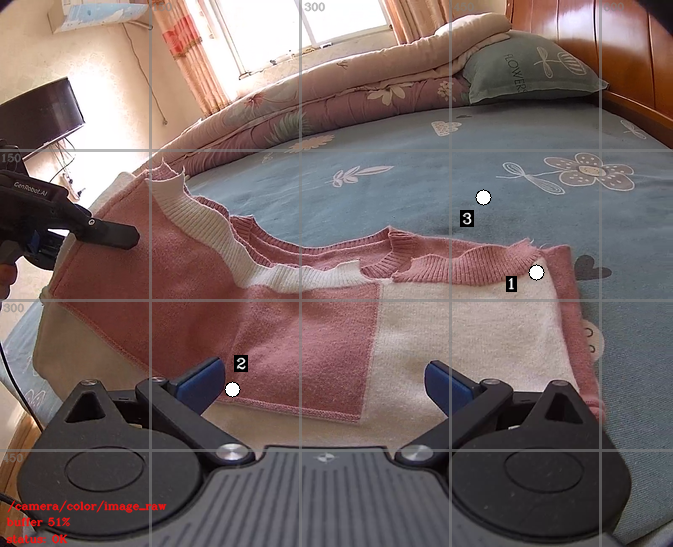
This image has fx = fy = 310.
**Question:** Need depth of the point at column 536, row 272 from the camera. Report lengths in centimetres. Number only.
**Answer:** 21.2

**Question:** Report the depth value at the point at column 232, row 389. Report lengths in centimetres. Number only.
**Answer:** 23.7

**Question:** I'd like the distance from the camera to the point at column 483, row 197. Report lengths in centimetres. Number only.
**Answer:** 35.5

